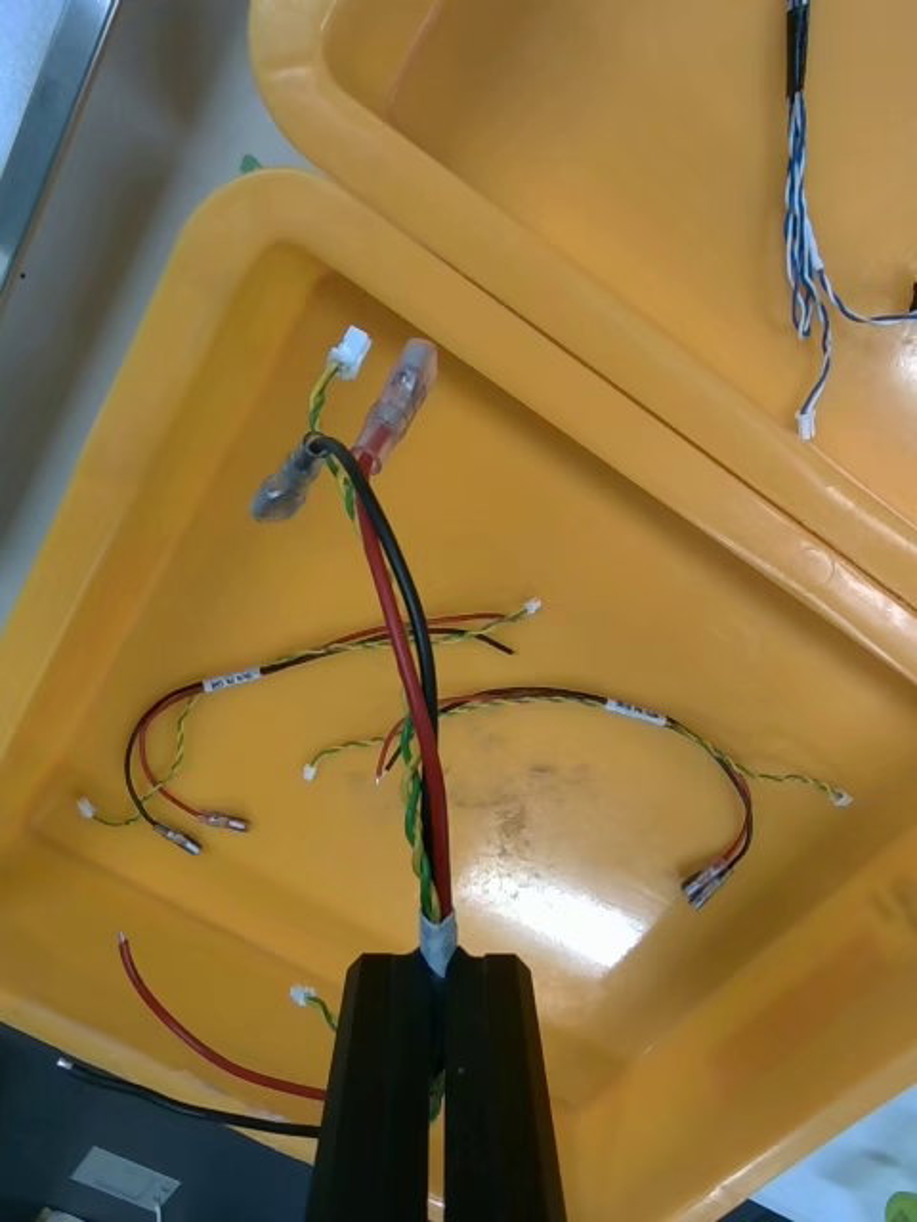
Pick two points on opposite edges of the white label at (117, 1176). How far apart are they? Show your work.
Physical size: about 20.0 cm
Endpoints: (83, 1162), (168, 1198)
Size in the image = sqrt((168 - 83)^2 + (1198 - 1162)^2) = 92 px
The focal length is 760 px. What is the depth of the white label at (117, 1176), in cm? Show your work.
Depth = focal length * physical size / size in the image = 760 * 20.0 / 92 = 165.2 cm
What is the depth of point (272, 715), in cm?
29.0
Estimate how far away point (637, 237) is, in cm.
21.9
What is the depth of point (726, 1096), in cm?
30.5
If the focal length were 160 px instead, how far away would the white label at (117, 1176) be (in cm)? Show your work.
Depth = focal length * physical size / size in the image = 160 * 20.0 / 92 = 34.8 cm
